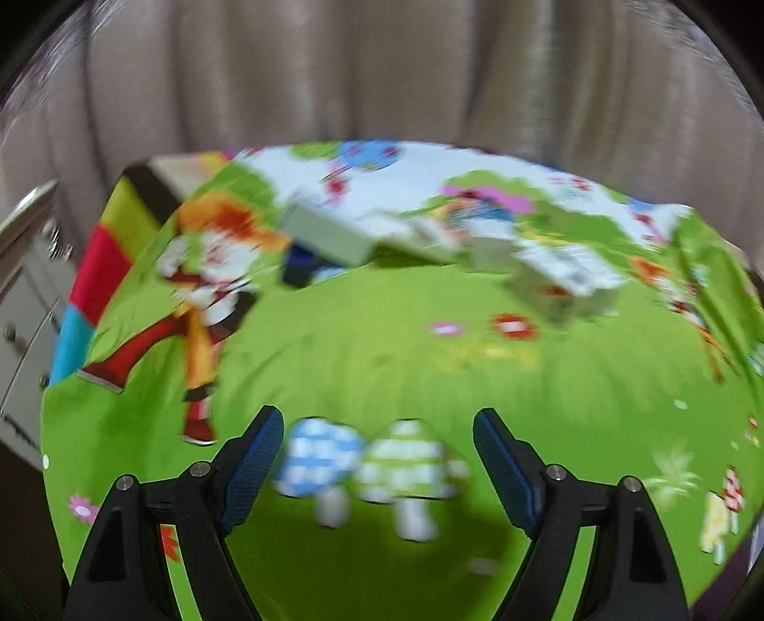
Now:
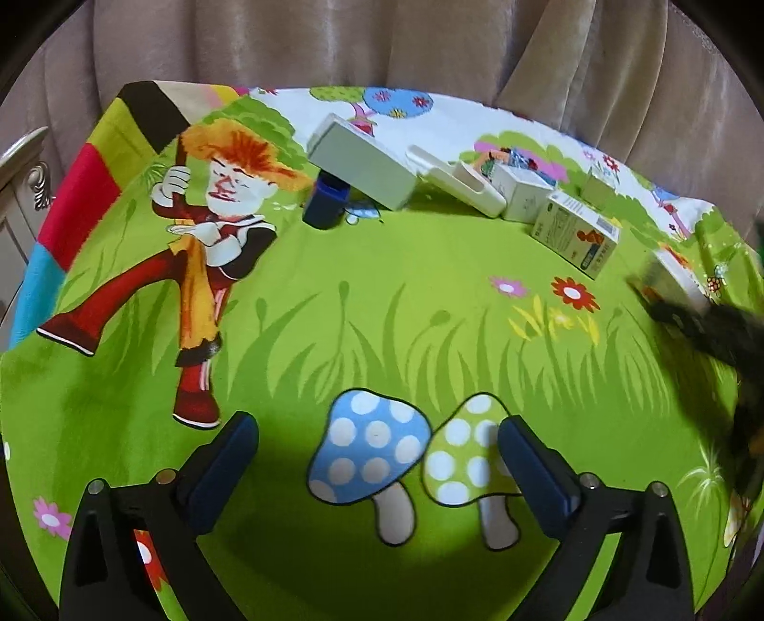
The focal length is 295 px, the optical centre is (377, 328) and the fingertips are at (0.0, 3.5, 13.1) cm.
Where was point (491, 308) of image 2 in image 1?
[430, 349]
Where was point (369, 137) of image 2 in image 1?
[329, 210]
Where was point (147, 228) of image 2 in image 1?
[156, 292]
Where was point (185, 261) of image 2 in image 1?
[187, 321]
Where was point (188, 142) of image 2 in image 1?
[183, 217]
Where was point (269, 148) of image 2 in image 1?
[253, 214]
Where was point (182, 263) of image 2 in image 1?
[185, 323]
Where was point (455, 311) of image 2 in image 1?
[398, 353]
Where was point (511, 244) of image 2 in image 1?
[457, 288]
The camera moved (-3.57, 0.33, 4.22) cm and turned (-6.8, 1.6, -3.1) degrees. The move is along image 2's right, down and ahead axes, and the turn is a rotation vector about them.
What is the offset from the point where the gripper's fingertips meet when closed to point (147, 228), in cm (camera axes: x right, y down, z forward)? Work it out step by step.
In image 1: (156, 292)
Lens distortion: too large to triangulate
Depth by eye ≈ 14.1 cm
Right of the camera ≈ -15.1 cm
Down from the camera ≈ -6.6 cm
Offset = (right, down, depth) - fingertips = (-15.1, -6.6, 14.1) - (0.0, 3.5, 13.1) = (-15.1, -10.1, 1.0) cm
Is that point where the fingertips would close? no
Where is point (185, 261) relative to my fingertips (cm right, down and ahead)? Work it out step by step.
In image 1: (187, 321)
Lens distortion: too large to triangulate
Depth by eye ≈ 14.4 cm
Right of the camera ≈ -11.4 cm
Down from the camera ≈ -4.0 cm
Offset = (right, down, depth) - fingertips = (-11.4, -4.0, 14.4) - (0.0, 3.5, 13.1) = (-11.4, -7.5, 1.3) cm
Is that point where the fingertips would close? no
